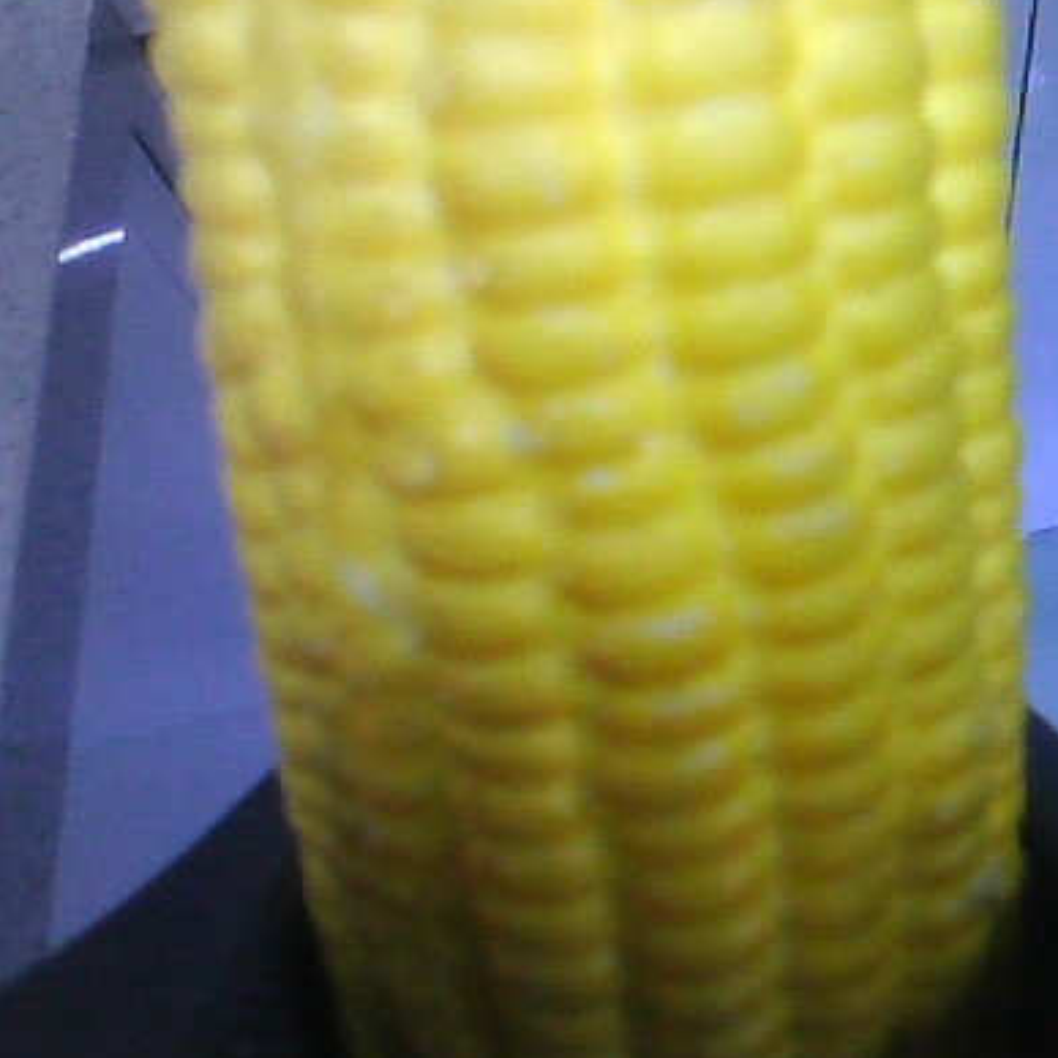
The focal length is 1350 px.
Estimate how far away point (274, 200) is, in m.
0.07
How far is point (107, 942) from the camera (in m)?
0.08
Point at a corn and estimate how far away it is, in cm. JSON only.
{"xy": [595, 137], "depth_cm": 6.5}
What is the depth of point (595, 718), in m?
0.07
